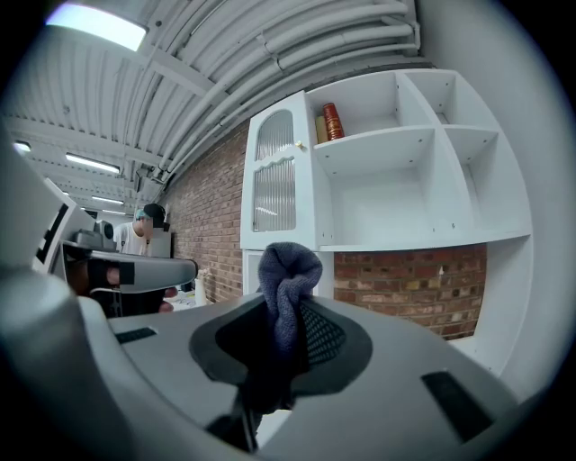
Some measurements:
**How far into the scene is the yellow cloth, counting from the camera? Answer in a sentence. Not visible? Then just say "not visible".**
not visible

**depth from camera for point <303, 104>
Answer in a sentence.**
The depth of point <303, 104> is 41.8 cm.

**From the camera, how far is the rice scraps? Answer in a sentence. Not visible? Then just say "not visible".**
not visible

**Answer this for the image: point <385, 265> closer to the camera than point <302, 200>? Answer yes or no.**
No

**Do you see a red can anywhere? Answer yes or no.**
Yes

